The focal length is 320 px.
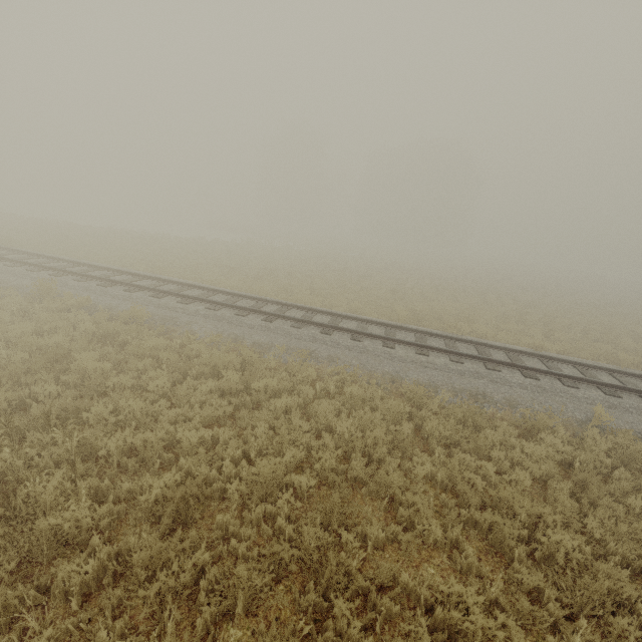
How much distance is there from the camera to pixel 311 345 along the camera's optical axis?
10312mm

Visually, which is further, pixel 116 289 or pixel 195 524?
pixel 116 289

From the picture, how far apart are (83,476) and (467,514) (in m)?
6.10

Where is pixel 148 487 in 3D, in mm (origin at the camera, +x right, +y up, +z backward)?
(-2692, -2598, -5023)

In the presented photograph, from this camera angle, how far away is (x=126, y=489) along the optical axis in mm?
4969

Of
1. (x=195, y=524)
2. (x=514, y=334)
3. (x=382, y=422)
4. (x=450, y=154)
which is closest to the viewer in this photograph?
(x=195, y=524)

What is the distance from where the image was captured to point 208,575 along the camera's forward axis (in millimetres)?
3816

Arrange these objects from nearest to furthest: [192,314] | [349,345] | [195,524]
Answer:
[195,524] < [349,345] < [192,314]

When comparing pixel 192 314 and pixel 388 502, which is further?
pixel 192 314

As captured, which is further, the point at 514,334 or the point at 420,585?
the point at 514,334

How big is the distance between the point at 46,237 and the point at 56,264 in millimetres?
11476

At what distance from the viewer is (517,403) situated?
8.62 meters

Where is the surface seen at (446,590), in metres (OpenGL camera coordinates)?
(1.55, -3.32, -3.96)

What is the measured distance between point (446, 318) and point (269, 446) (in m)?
12.6

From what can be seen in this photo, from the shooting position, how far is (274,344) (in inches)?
399

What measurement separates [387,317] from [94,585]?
13.2 metres
